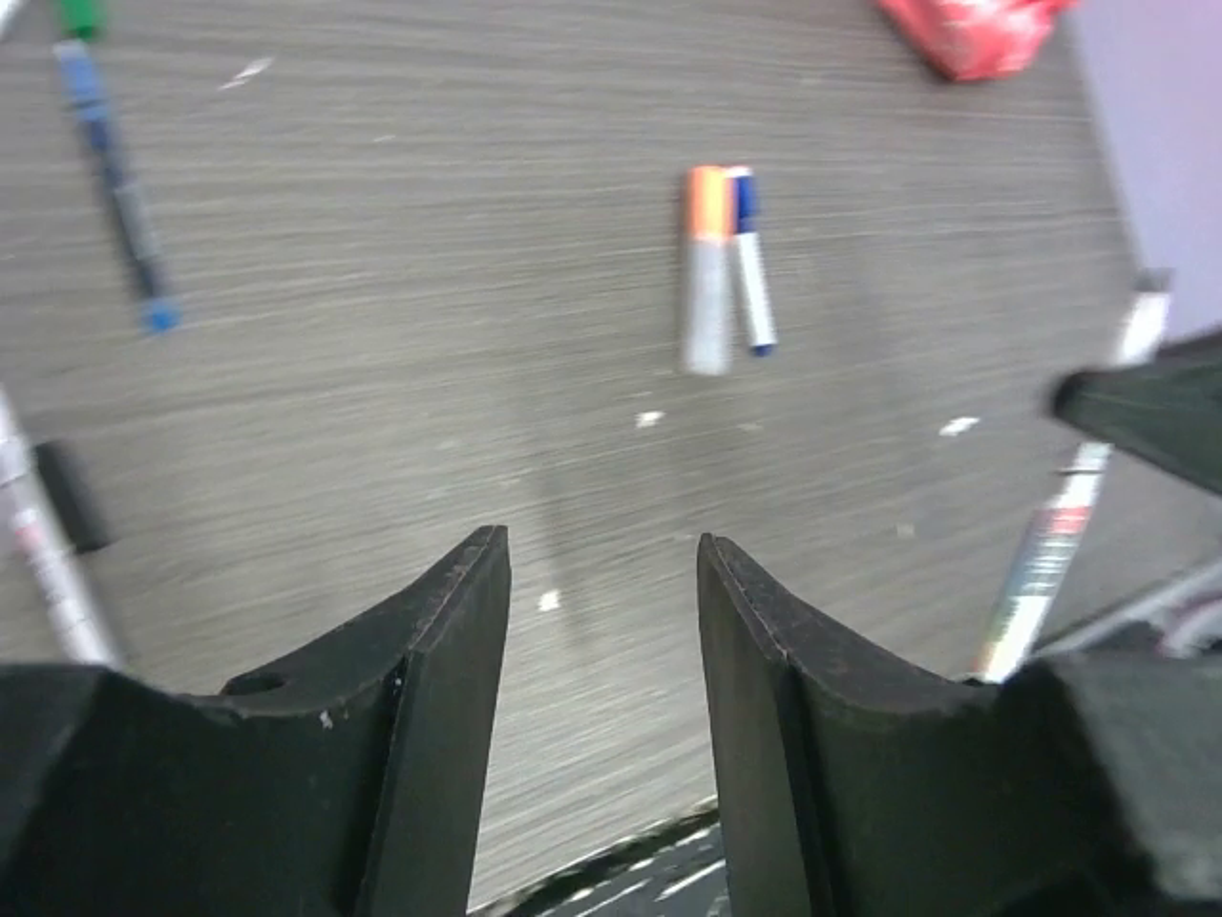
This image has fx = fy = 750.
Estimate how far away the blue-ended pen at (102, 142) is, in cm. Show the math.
Actual size ≈ 12.3 cm
Endpoints: (69, 41), (165, 329)
Size in pixels = √((165 − 69)² + (329 − 41)²) = 304 px
Depth = focal length × actual size ÷ size in pixels = 750 × 12.3 ÷ 304 = 30.3 cm
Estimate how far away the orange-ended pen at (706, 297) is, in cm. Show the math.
Actual size ≈ 11.7 cm
Endpoints: (706, 375), (708, 167)
Size in pixels = √((708 − 706)² + (375 − 167)²) = 208 px
Depth = focal length × actual size ÷ size in pixels = 750 × 11.7 ÷ 208 = 42.2 cm
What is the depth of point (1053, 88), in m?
0.620
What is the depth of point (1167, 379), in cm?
19.5
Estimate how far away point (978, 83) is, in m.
0.572
